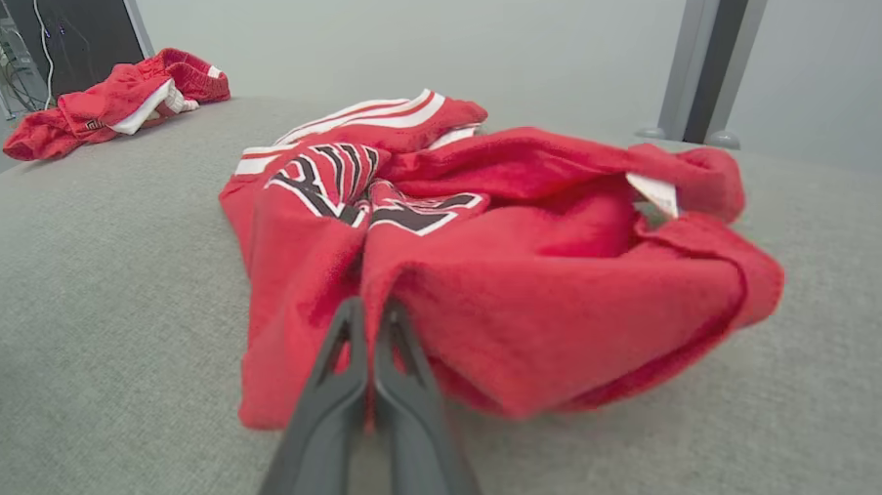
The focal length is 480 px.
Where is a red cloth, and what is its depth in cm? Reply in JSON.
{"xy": [54, 129], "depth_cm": 48.7}
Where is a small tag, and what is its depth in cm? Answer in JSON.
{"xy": [657, 190], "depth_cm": 19.2}
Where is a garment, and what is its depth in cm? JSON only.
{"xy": [567, 300], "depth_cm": 11.1}
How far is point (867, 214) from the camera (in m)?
0.241
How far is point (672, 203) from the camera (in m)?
0.188
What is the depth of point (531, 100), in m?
0.682
